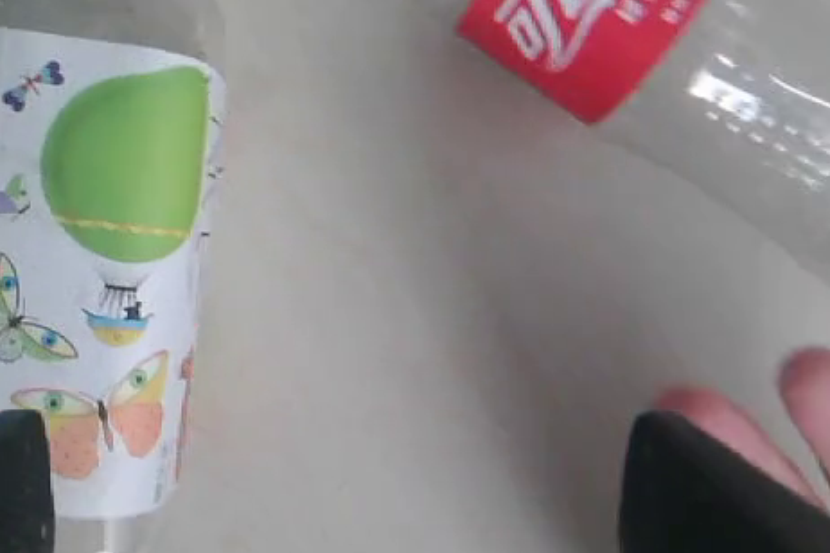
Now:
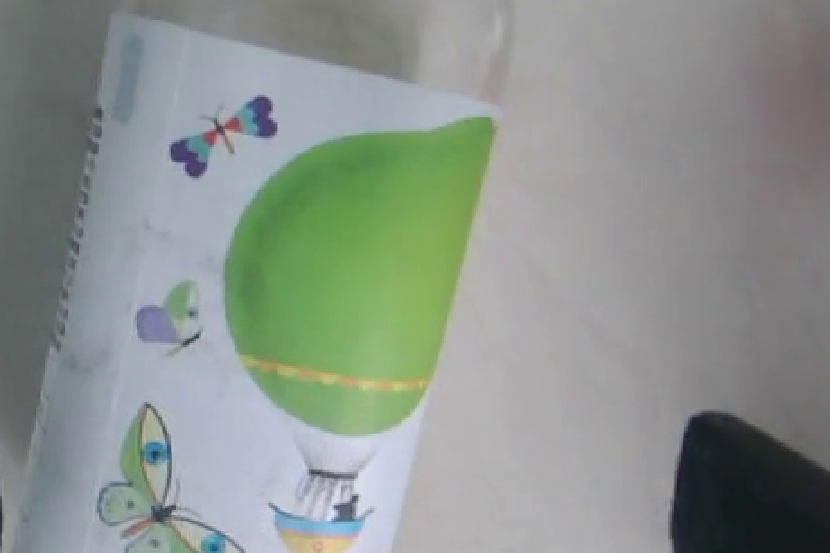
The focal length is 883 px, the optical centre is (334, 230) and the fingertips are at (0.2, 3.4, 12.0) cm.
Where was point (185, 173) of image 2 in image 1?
[12, 110]
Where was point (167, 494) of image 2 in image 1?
[18, 309]
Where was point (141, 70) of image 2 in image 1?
out of view
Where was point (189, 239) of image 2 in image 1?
[18, 149]
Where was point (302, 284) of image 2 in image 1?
[88, 169]
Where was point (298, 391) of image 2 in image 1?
[92, 235]
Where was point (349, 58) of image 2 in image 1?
[106, 36]
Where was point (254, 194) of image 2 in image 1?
[54, 119]
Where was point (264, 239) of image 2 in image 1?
[63, 144]
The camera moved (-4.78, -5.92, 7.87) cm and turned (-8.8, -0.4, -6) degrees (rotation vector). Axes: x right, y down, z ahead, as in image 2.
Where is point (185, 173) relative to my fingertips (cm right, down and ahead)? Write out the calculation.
Same point in image 1: (12, 110)
Lens distortion: small
With the camera's turn undone = (12, 110) rotated by (8.8, 0.4, 6) degrees = (29, -66)
Shift in y = -66 − 173 = -239 px
Pixels from centre = -66 − 230 = -296 px
Depth = (focal length × move down − pixels from centre × move ahead) ÷ shift = (883 × (-5.92) − (-296) × 7.87) ÷ (-239) = (-5227.36 − (-2329.52)) ÷ (-239) = -2897.84 ÷ (-239) = 12.1 cm
Right of the camera = (x − centre x) × depth ÷ focal length = (185 − 334) × 12.1 ÷ 883 = -2.0 cm
Down from the camera = (y − centre y) × depth ÷ focal length = (173 − 230) × 12.1 ÷ 883 = -0.8 cm
Offset = (right, down, depth) − fingertips = (-2.0, -0.8, 12.1) − (0.2, 3.4, 12.0) = (-2.2, -4.2, 0.1) cm
Between the fingers? no
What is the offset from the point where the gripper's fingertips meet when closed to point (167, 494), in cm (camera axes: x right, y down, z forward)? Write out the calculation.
Same point in image 1: (18, 309)
Lens distortion: small
With the camera's turn undone = (18, 309) rotated by (8.8, 0.4, 6) degrees = (25, 140)
Shift in y = 140 − 494 = -354 px
Pixels from centre = 140 − 230 = -90 px
Depth = (focal length × move down − pixels from centre × move ahead) ÷ shift = (883 × (-5.92) − (-90) × 7.87) ÷ (-354) = (-5227.36 − (-708.3)) ÷ (-354) = -4519.06 ÷ (-354) = 12.8 cm
Right of the camera = (x − centre x) × depth ÷ focal length = (167 − 334) × 12.8 ÷ 883 = -2.4 cm
Down from the camera = (y − centre y) × depth ÷ focal length = (494 − 230) × 12.8 ÷ 883 = 3.8 cm
Offset = (right, down, depth) − fingertips = (-2.4, 3.8, 12.8) − (0.2, 3.4, 12.0) = (-2.6, 0.4, 0.8) cm
Between the fingers? maybe
